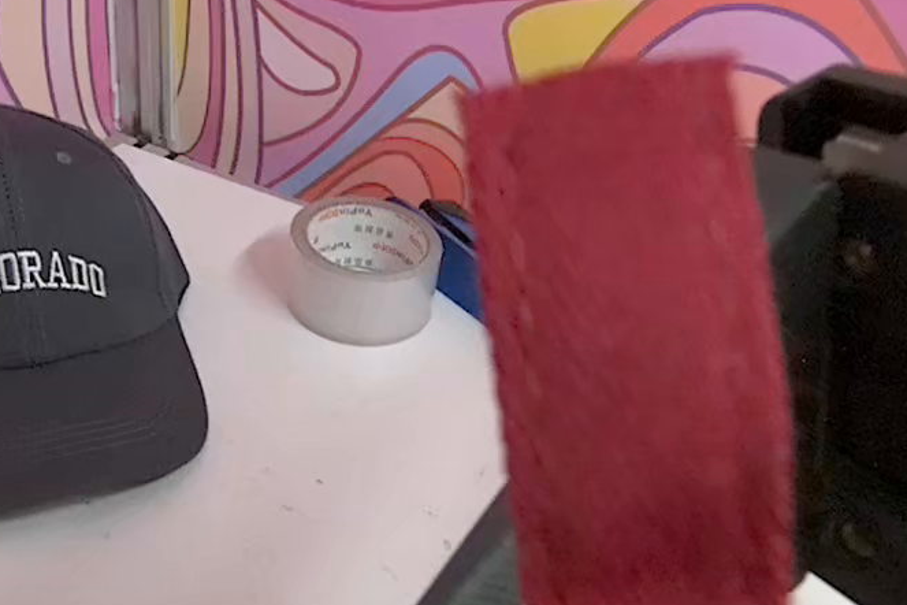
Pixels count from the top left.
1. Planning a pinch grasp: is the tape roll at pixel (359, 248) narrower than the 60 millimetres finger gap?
no
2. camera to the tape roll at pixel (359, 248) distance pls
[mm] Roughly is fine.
approximately 609 millimetres
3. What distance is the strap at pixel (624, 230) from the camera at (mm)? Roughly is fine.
approximately 63 millimetres
